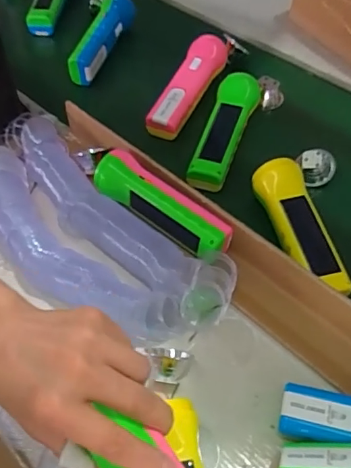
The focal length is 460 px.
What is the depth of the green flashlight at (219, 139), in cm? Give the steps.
Edges: (249, 74), (197, 188)
True size ≈ 14.7 cm
Size in the image = √((249 - 197)² + (188 - 74)²) = 125 px
Distance = focal length · true size / size in the image = 460 · 14.7 / 125 = 54.1 cm
